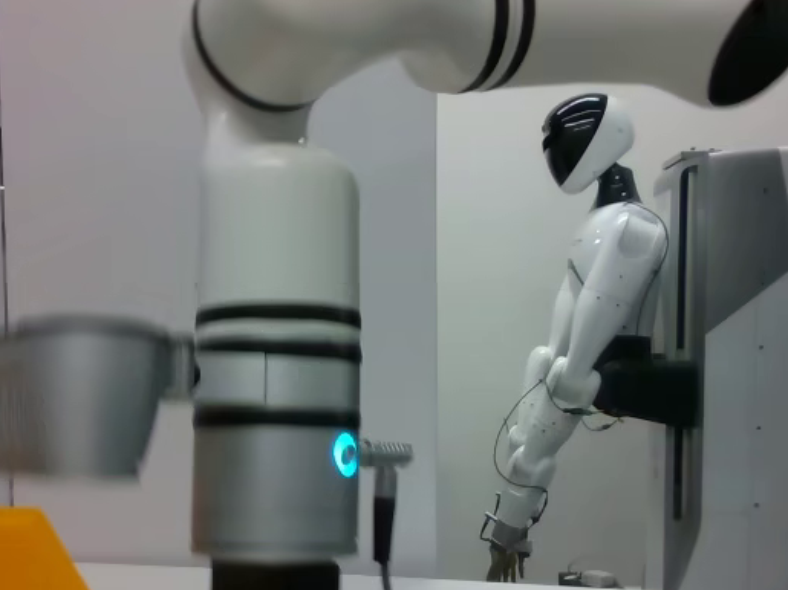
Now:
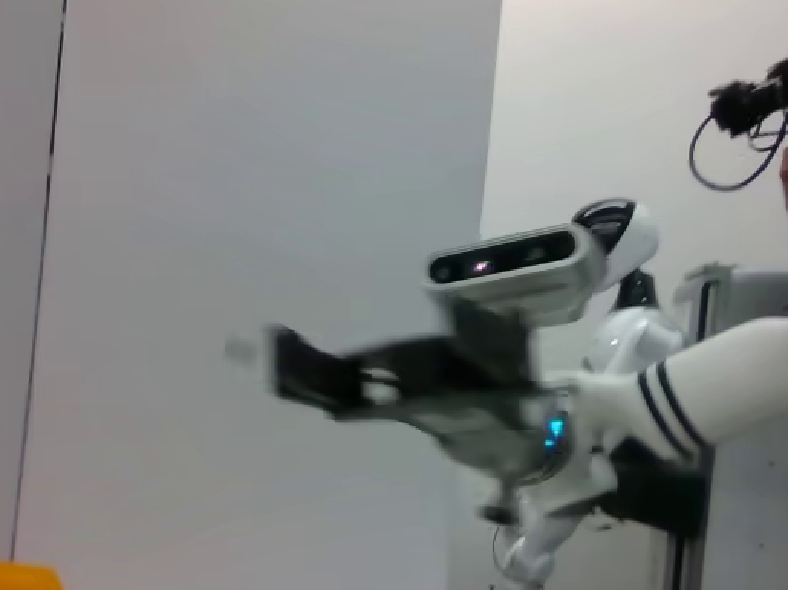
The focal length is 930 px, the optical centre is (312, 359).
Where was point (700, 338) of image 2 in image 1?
[682, 229]
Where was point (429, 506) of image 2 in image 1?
[414, 416]
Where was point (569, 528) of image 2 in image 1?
[567, 430]
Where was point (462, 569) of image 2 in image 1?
[469, 483]
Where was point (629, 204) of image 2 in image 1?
[602, 97]
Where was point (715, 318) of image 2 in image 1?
[695, 206]
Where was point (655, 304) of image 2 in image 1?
[635, 198]
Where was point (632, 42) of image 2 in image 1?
out of view
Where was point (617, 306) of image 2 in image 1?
[597, 204]
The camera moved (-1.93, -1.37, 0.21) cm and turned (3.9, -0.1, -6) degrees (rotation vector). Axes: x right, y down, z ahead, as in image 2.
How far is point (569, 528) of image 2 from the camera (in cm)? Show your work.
Match in image 1: (567, 430)
Lens distortion: small
Corrected for the turn = (567, 430) rotated by (-3.9, 0.1, 6) degrees = (559, 521)
Parallax in x = 559 - 569 = -10 px
Pixels from centre = 559 - 312 = 247 px
Depth = (focal length × move right - pixels from centre × move ahead) / parallax = (930 × (-1.93) - 247 × 0.21) / (-10) = (-1794.9 - 51.87) / (-10) = -1846.77 / (-10) = 184.7 cm
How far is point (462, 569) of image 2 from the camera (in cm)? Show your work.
Match in image 1: (469, 483)
Lens distortion: small
Corrected for the turn = (469, 483) rotated by (-3.9, 0.1, 6) degrees = (455, 564)
Parallax in x = 455 - 462 = -7 px, too small to triangulate
Estimated depth ≈ 249.6 cm
